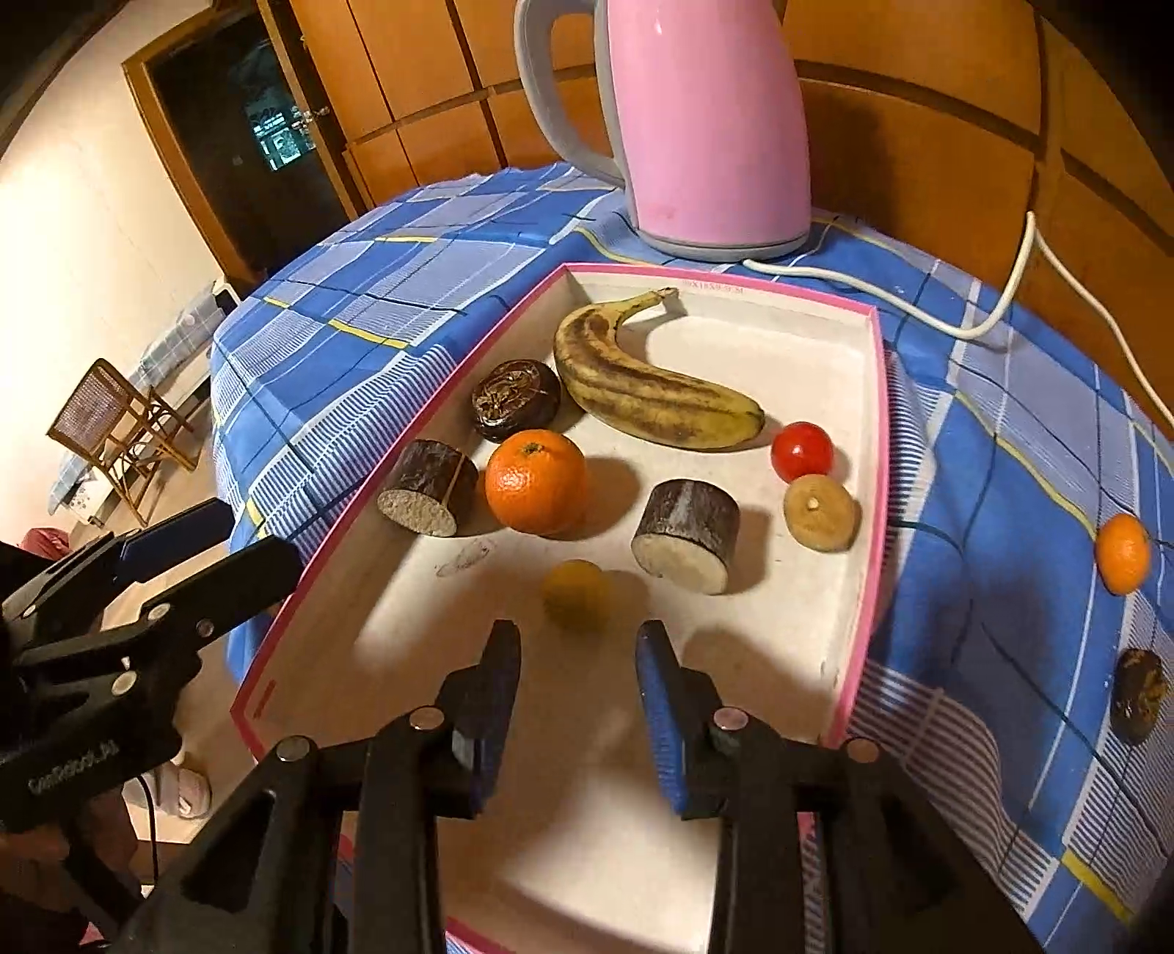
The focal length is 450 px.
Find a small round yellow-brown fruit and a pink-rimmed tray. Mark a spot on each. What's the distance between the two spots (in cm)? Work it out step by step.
Small round yellow-brown fruit: pixel (577, 593), depth ≈ 14.4 cm
Pink-rimmed tray: pixel (587, 722), depth ≈ 13.3 cm
Offset in the image plane ≈ 4.1 cm
Depth offset = 14.4 − 13.3 = 1.1 cm
Distance = √(offset in the image plane² + depth offset²) = √(4.1² + 1.1²) = 4.2 cm
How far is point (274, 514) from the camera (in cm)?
21.5
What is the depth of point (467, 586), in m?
0.17
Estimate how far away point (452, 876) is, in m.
0.11
